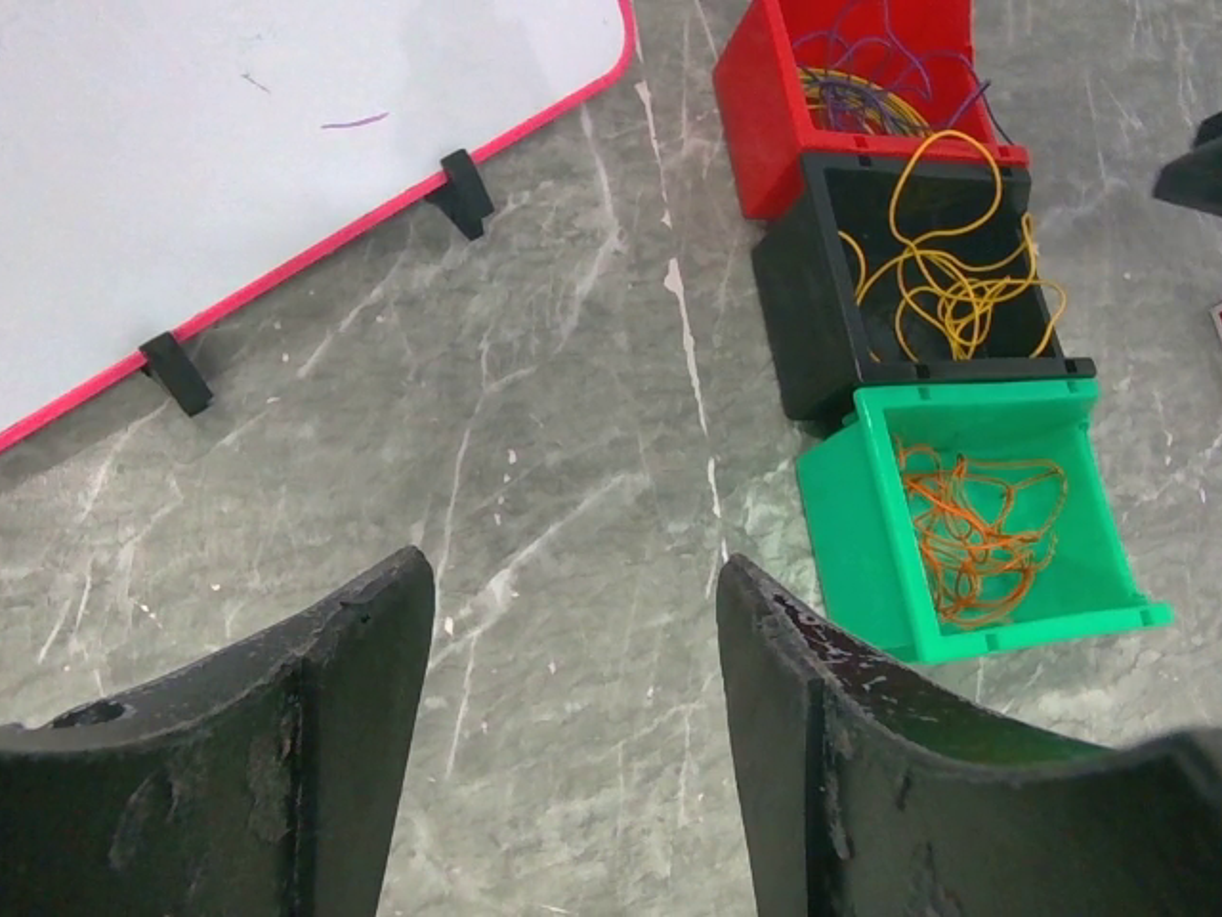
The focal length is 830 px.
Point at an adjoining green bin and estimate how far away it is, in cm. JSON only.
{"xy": [993, 421], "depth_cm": 41.3}
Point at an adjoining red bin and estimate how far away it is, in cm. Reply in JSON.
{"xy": [768, 125], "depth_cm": 42.6}
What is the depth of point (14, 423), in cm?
30.6
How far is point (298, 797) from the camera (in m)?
0.09
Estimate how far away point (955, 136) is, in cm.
41.3
